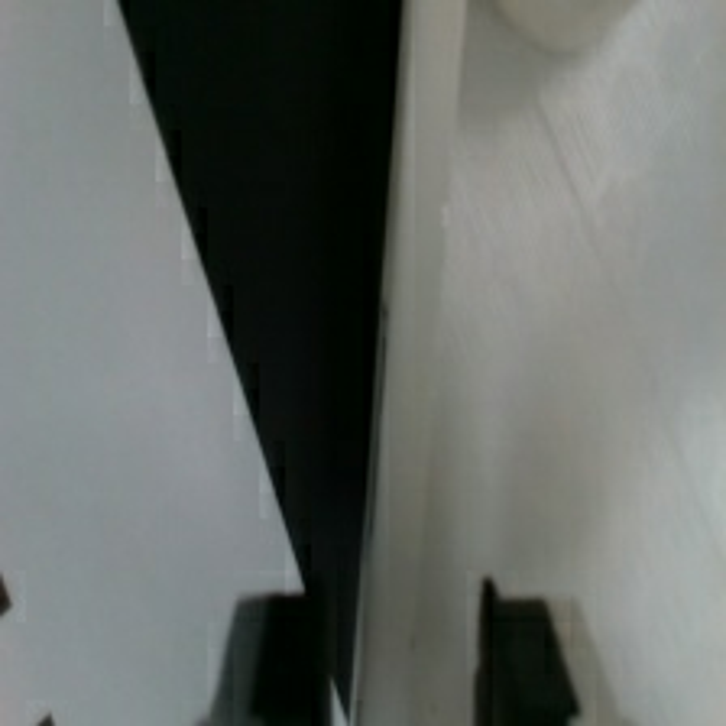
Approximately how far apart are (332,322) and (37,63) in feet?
0.206

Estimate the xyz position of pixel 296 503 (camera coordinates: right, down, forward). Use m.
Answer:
(-0.015, 0.018, 0.109)

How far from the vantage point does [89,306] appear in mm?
102

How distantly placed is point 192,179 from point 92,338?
0.087ft

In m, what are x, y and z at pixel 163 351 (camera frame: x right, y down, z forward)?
(-0.041, -0.001, 0.103)

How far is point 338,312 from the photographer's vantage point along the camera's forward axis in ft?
0.351

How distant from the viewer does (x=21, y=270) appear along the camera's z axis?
0.100 metres

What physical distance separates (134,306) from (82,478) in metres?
0.022

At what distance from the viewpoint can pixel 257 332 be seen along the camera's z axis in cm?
10.6

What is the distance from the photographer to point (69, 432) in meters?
0.103

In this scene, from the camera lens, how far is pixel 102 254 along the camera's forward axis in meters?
0.101

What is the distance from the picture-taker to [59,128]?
0.099 meters

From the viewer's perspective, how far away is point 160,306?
103mm

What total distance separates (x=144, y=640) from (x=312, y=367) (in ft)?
0.152

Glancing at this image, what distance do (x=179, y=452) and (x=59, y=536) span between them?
0.084 ft

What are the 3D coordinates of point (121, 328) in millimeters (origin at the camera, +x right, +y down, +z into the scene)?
(-49, -3, 102)

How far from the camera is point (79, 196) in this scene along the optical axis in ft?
0.329

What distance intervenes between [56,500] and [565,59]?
11.5 cm
